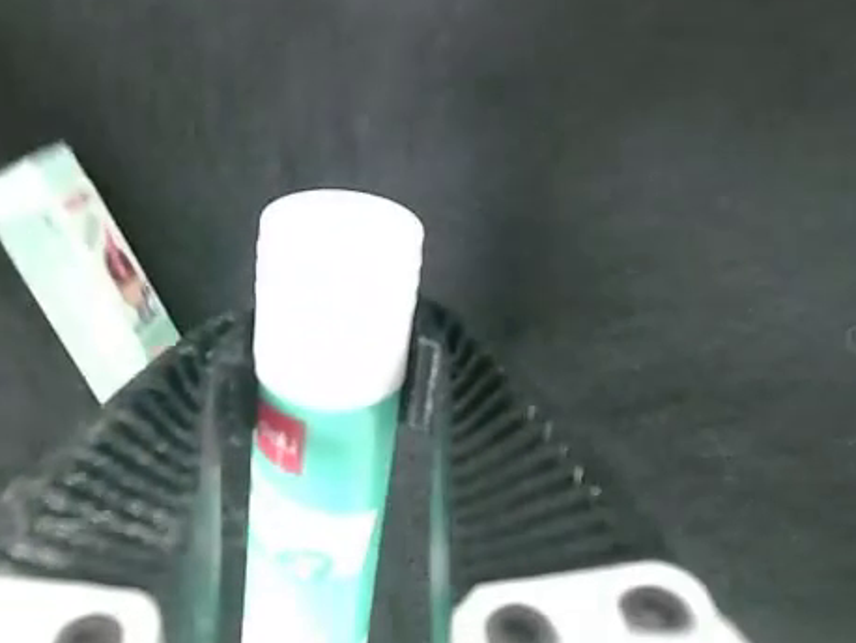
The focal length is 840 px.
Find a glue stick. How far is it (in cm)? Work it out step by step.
Pixel: (324, 357)
Opposite edges: (256, 429), (394, 441)
Apparent size = √((394 - 256)² + (441 - 429)²) = 139 px
True size ≈ 2.1 cm
Depth = focal length · true size / apparent size = 840 · 2.1 / 139 = 12.7 cm
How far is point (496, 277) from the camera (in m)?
0.18
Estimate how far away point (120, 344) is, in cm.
17.6
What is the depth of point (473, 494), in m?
0.10
